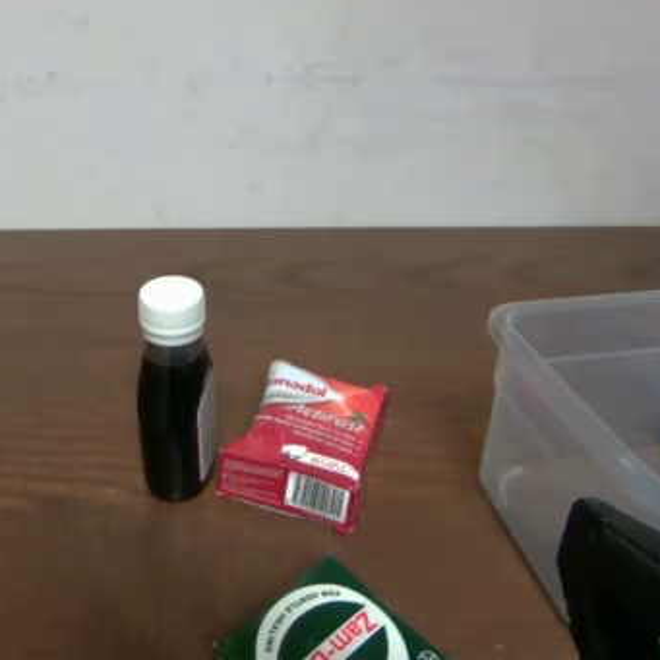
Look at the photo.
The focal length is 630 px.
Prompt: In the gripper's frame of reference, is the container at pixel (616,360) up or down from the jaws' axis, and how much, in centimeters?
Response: 8.6 down

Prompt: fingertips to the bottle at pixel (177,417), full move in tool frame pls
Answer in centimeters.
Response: 3.3 to the left, 10.0 down, 17.1 forward

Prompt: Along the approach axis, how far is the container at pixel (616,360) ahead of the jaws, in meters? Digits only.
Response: 0.199

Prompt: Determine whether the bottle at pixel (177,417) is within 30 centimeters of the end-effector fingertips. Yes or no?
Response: yes

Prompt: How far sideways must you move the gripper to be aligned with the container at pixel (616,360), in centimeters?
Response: 18.4 to the right

